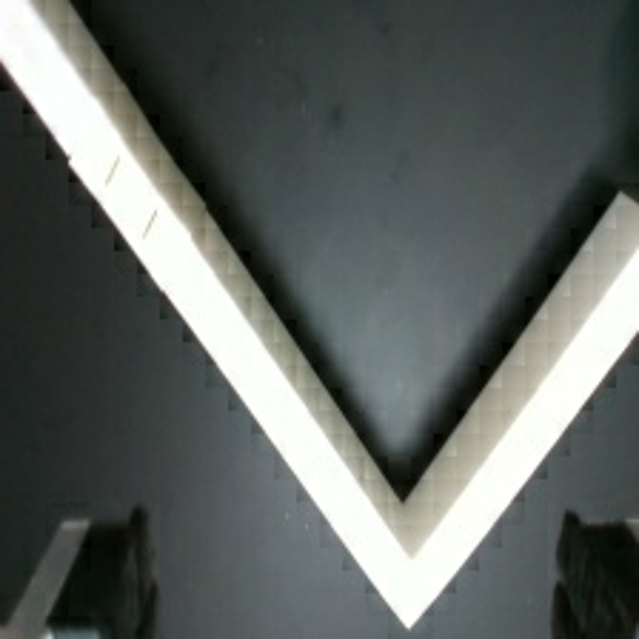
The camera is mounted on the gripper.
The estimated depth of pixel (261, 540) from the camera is 0.279 metres.
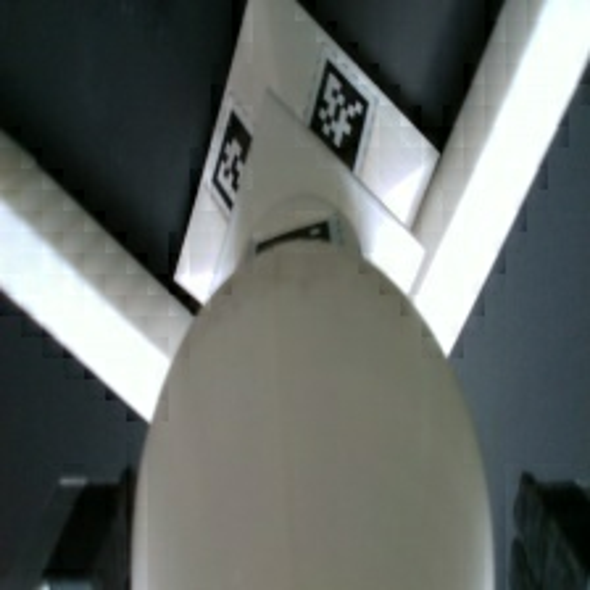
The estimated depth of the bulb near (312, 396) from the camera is 0.066 metres.
